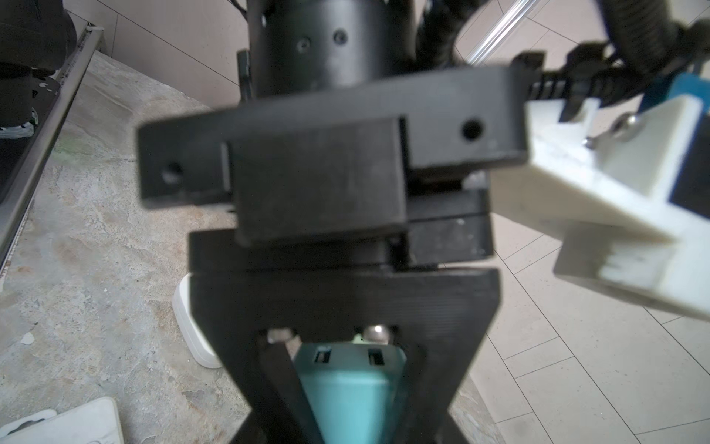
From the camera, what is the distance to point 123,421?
19.4cm

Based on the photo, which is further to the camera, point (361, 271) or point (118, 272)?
point (118, 272)

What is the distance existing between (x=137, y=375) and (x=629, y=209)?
31.3cm

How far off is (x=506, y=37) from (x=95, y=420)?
0.996m

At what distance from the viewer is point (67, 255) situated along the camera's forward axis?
0.759 feet

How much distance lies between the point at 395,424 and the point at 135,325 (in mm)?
269

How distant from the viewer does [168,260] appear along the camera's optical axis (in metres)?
0.288

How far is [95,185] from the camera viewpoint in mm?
285

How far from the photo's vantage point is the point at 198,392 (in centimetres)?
23.4

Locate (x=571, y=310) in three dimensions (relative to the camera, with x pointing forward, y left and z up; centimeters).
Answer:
(50.2, -46.3, -13.5)

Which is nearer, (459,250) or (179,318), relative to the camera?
(459,250)

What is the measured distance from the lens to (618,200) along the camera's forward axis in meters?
0.061

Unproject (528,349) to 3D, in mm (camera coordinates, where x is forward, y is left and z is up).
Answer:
(539, -405, -223)

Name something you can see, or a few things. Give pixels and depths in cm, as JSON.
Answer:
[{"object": "plug", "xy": [348, 383], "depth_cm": 7.0}]

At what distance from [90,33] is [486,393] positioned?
1016 millimetres

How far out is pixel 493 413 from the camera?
1.846 ft

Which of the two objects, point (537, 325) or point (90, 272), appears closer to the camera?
point (90, 272)

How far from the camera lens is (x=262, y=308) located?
51 millimetres
